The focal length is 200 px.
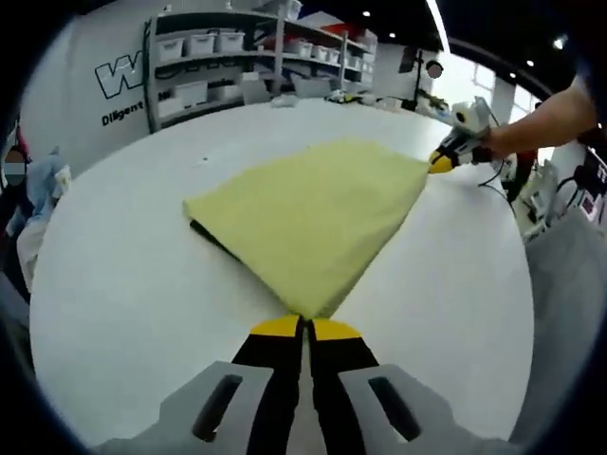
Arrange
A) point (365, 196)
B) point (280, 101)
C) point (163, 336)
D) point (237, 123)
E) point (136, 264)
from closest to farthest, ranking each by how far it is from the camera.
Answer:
point (163, 336)
point (136, 264)
point (365, 196)
point (237, 123)
point (280, 101)

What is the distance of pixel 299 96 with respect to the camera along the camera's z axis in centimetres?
120.8

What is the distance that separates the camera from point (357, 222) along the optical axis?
20.2 cm

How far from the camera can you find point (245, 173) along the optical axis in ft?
0.881

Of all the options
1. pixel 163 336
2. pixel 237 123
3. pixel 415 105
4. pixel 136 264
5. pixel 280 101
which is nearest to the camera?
pixel 163 336

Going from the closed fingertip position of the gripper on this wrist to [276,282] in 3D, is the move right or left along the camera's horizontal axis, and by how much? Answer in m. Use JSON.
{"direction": "left", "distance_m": 0.021}

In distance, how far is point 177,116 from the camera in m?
1.366

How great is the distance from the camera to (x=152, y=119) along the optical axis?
147.3cm

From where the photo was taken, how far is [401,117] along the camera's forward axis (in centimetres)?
95.4

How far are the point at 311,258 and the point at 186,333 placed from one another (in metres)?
0.118

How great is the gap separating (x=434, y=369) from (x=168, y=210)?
32.7 centimetres

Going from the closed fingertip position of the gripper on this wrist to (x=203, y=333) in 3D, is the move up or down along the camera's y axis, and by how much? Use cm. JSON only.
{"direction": "down", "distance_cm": 2.8}

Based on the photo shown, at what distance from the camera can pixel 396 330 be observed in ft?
0.417

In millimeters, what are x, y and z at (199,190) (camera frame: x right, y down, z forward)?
(-153, -52, 255)

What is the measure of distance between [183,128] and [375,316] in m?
0.807

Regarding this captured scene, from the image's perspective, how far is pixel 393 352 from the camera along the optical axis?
0.374 ft

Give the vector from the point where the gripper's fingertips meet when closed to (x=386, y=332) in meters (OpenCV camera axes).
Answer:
(0.061, 0.028, 0.002)

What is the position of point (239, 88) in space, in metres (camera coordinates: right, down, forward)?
(-0.733, -1.491, 1.714)

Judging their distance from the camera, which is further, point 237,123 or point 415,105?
point 415,105

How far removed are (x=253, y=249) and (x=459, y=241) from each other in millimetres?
243

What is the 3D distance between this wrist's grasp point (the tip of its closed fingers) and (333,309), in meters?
0.028

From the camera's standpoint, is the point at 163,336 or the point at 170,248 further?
the point at 170,248

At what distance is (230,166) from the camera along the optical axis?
1.024 feet

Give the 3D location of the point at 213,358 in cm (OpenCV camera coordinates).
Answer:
(-6.4, 9.0, 10.5)

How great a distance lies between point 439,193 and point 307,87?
4.530ft

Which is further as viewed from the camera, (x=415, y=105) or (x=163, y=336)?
(x=415, y=105)

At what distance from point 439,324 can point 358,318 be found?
74mm
